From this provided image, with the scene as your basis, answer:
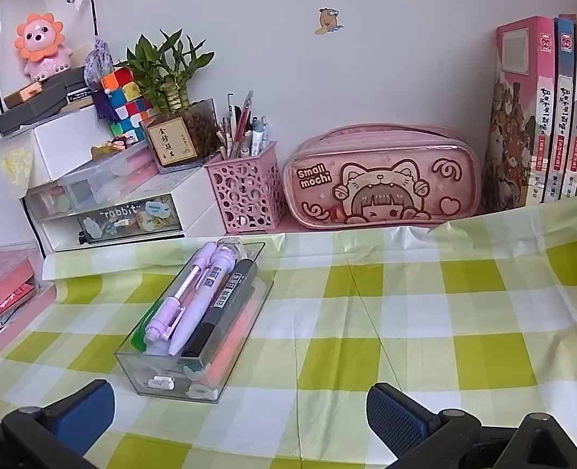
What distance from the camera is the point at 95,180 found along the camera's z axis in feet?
1.331

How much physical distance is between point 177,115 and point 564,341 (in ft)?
1.478

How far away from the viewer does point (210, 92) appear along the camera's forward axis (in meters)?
0.506

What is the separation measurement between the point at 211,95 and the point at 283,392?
0.399 metres

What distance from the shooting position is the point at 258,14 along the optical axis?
0.449 meters

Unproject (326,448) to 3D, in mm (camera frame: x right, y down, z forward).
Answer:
(25, 120, 204)

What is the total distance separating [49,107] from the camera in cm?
41.3

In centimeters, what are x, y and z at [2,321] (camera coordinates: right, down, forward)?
(-50.4, 14.0, 56.8)

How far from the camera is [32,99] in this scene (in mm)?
388

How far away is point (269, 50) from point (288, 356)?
370 millimetres

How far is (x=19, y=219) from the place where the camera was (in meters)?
0.647

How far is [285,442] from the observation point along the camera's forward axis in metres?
0.213

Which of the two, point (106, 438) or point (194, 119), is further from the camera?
point (194, 119)

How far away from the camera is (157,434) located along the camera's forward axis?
23.1 cm

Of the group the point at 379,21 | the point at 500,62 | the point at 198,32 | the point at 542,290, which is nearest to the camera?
the point at 542,290

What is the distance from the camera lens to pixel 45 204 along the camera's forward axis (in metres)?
0.438

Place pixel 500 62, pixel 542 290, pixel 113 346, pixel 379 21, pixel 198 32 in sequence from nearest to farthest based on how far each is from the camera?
pixel 542 290, pixel 113 346, pixel 500 62, pixel 379 21, pixel 198 32

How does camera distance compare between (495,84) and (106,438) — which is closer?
(106,438)

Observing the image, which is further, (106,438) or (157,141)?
(157,141)

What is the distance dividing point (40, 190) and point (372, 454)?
458 millimetres

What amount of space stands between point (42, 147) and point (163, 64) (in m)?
0.174

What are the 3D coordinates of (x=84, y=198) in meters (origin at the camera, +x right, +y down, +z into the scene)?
(-0.232, -0.047, 0.419)

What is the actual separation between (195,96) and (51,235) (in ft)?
0.893
